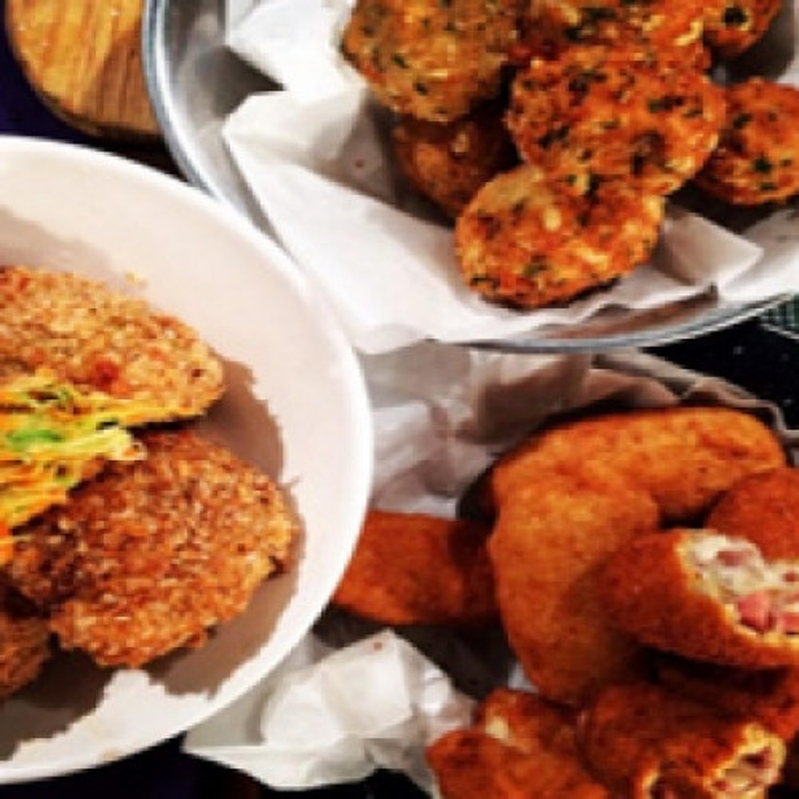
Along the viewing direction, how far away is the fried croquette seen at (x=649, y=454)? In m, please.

0.759 meters

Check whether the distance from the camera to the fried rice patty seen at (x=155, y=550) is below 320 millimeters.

nope

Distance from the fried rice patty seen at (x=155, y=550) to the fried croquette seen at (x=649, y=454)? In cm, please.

17.3 centimeters

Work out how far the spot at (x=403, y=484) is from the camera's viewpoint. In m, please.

0.803 meters

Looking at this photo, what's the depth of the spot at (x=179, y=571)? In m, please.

0.680 meters

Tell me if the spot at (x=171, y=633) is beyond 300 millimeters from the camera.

yep

